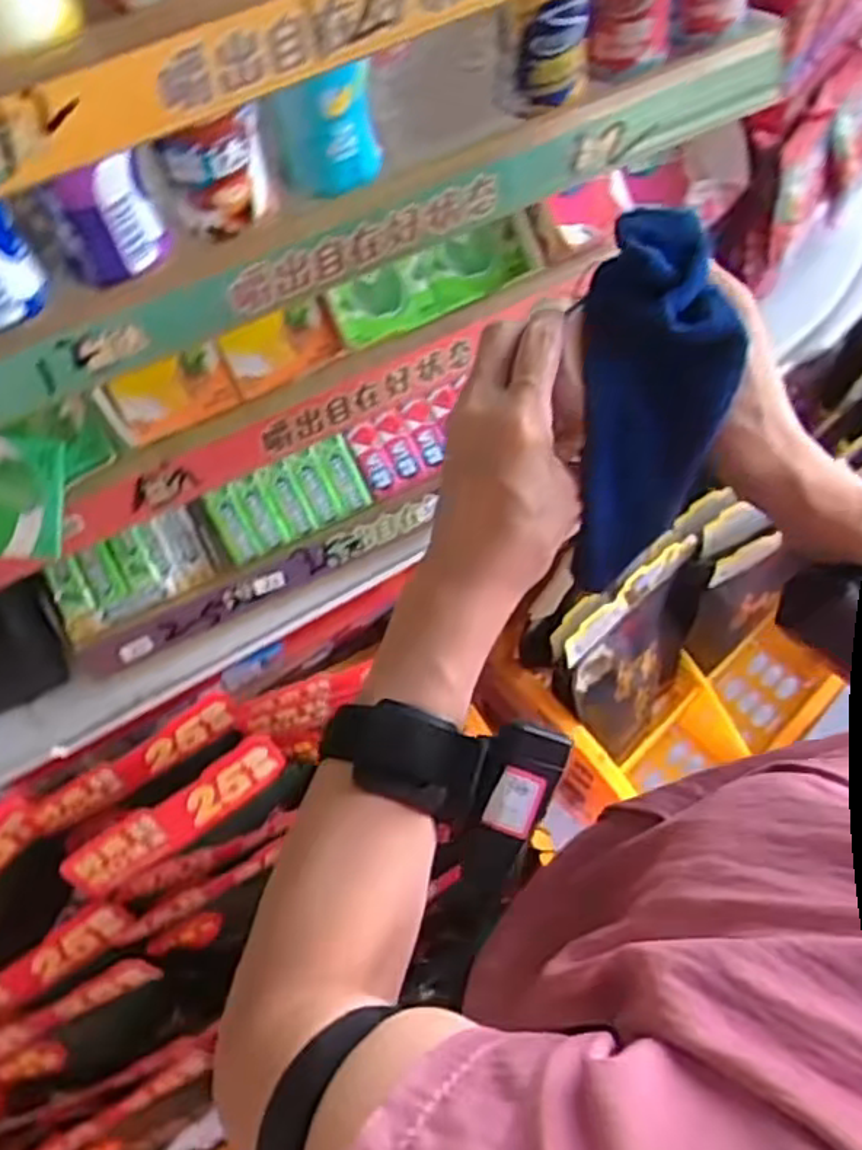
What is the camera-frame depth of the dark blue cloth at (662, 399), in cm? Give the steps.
Opposite edges: (633, 208), (623, 573)
True span parallel to the image plane ~ 15.7 cm
Apparent span = sqrt((633 - 623)**2 + (573 - 208)**2) = 365 px
Focal length ~ 900 px
Depth = focal length * true span / apparent span = 900 * 15.7 / 365 = 38.7 cm
